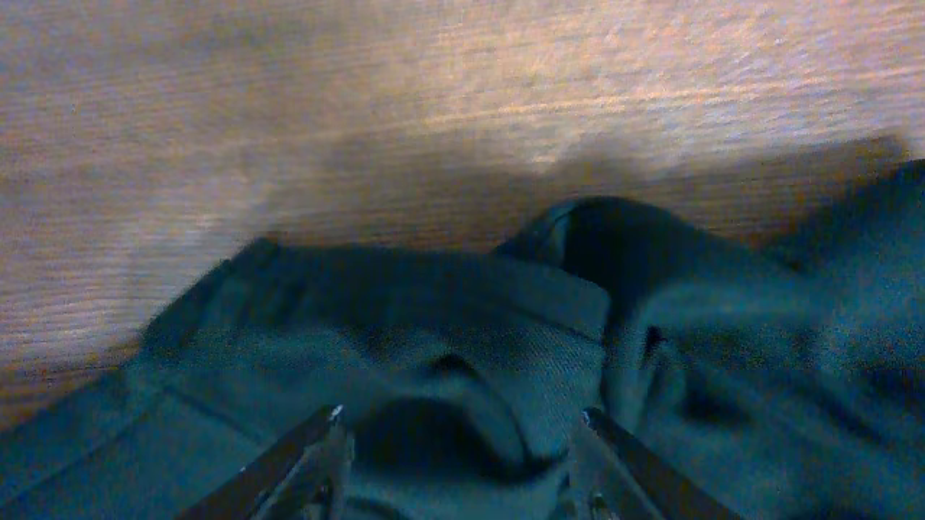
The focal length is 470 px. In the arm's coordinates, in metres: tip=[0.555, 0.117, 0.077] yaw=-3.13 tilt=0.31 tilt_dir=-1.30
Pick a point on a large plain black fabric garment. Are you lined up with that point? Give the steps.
Large plain black fabric garment: at (740, 348)
Where the gripper would land: (469, 366)
Offset right in the picture ≈ 0.082 m
Offset up in the picture ≈ 0.001 m
Picture right, in the arm's axes = (cos(yaw), sin(yaw)) = (cos(-3.13), sin(-3.13)) = (-1.000, -0.012)
Picture up, in the arm's axes = (-sin(yaw), cos(yaw)) = (0.012, -1.000)
Move = offset right · picture right + offset up · picture up = 0.082 · (-1.000, -0.012) + 0.001 · (0.012, -1.000) = (-0.082, -0.002) m
New position = tip + move = (0.555, 0.117) + (-0.082, -0.002) = (0.473, 0.115) m
Length of the move = √((-0.082)² + (-0.002)²) = 0.082 m
Lined up (within 0.02 m)? 0.082 ≥ 0.02, so no
